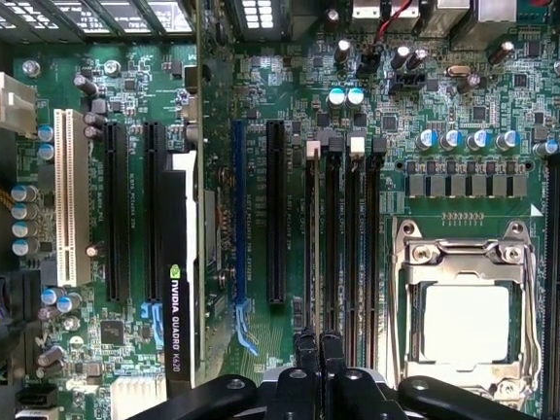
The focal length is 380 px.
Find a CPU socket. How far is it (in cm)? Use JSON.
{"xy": [463, 321], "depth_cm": 19.3}
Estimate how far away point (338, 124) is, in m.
0.20
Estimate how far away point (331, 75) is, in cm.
19.6
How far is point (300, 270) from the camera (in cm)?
20.0
